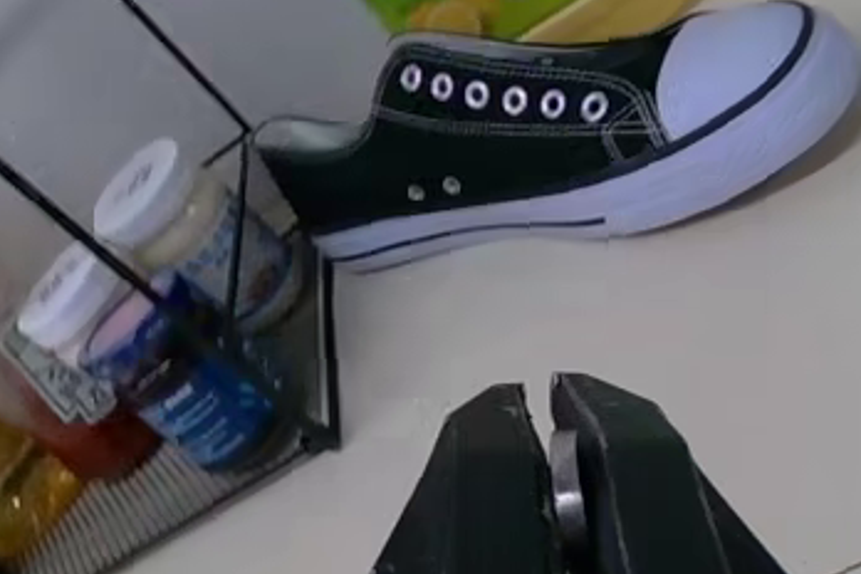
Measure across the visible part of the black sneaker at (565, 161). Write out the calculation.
Real size ≈ 7.3 cm
Edge pixels: (551, 49), (574, 233)
Size in pixels = √((574 − 551)² + (233 − 49)²) = 185 px
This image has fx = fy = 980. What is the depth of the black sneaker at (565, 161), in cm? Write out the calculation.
Distance from the camera = focal length × real size / size in pixels = 980 × 7.3 / 185 = 38.7 cm
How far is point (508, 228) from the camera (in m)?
0.426
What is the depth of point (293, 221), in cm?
52.8
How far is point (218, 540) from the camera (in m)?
0.426
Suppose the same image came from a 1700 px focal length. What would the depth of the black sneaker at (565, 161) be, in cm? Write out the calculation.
Distance from the camera = focal length × real size / size in pixels = 1700 × 7.3 / 185 = 67.1 cm
